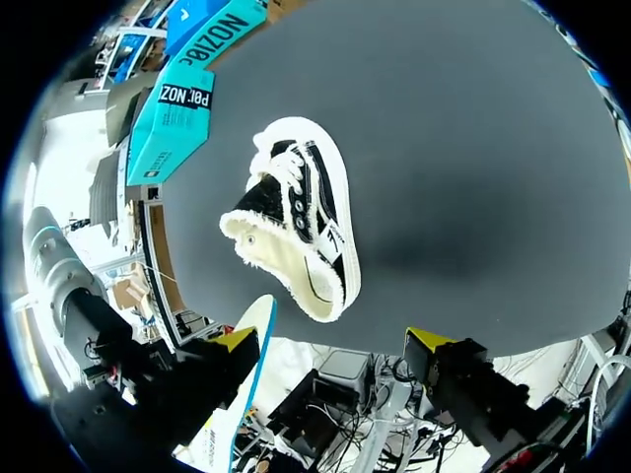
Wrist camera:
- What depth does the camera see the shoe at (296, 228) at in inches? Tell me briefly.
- Approximately 7.0 inches.
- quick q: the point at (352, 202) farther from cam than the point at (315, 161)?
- Yes
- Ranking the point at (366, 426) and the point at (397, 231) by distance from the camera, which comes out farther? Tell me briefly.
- The point at (366, 426).
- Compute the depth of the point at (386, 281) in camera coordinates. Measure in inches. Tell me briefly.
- Depth: 9.7 inches.
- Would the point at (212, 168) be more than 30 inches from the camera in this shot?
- No
